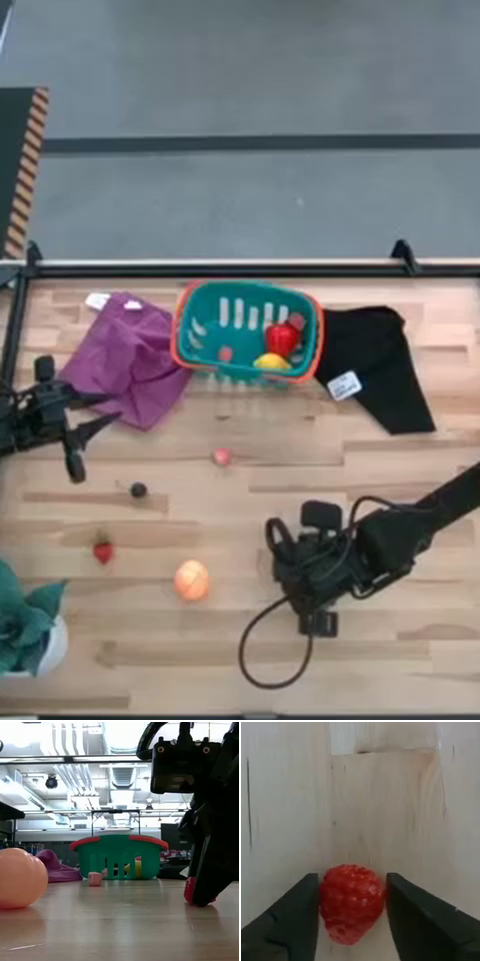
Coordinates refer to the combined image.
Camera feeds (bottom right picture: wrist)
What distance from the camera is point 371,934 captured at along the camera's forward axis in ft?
0.34

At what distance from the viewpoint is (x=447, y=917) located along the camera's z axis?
0.07 meters

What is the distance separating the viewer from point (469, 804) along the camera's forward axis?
111 millimetres

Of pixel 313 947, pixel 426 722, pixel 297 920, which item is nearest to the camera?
pixel 297 920

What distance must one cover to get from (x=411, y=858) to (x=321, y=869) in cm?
3.3

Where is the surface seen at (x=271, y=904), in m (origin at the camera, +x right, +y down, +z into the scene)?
(-0.033, 0.023, 0.103)

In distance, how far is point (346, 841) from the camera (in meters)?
0.11

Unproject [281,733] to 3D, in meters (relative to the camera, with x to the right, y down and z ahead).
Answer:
(-0.031, -0.042, 0.107)

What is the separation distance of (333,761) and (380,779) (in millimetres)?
19

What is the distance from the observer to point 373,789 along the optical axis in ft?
0.35

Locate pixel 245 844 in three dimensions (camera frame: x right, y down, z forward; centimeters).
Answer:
(-4.3, 0.1, 10.3)

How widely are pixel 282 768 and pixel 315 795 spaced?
0.054ft

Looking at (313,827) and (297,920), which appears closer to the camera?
(297,920)

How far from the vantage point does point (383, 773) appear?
10.9cm

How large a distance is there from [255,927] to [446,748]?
0.09 m

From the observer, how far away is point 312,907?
84 mm

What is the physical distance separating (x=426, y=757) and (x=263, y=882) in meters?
0.08

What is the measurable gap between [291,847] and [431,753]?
6.4cm

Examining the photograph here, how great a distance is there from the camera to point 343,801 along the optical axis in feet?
0.35

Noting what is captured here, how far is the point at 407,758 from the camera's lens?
0.11m

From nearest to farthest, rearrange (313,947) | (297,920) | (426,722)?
(297,920) → (313,947) → (426,722)

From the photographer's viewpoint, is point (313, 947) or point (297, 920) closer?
point (297, 920)
